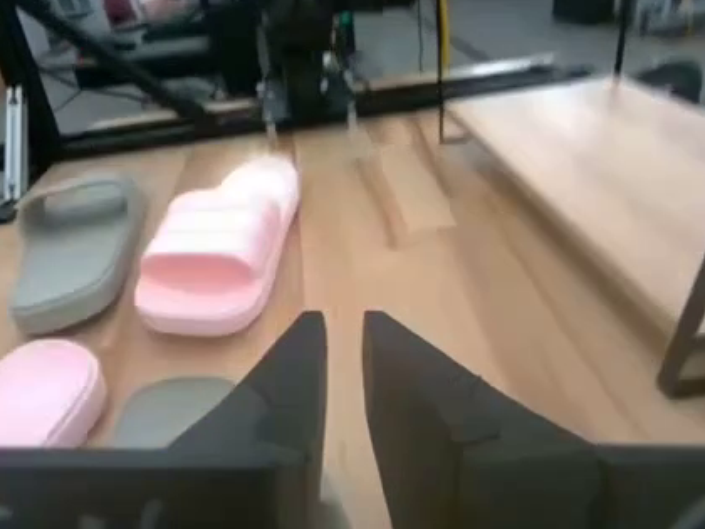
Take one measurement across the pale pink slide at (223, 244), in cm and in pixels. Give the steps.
Real span ≈ 9.5 cm
Edge pixels: (161, 225), (278, 262)
Span in pixels = √((278 − 161)² + (262 − 225)²) = 123 px
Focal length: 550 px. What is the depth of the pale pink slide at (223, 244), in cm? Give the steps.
Depth = focal length × real span ÷ span in pixels = 550 × 9.5 ÷ 123 = 42.5 cm
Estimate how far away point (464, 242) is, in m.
0.435
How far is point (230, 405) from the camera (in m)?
0.067
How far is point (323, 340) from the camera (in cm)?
9.1
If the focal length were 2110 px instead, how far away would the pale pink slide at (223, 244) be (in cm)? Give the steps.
Depth = focal length × real span ÷ span in pixels = 2110 × 9.5 ÷ 123 = 163.0 cm
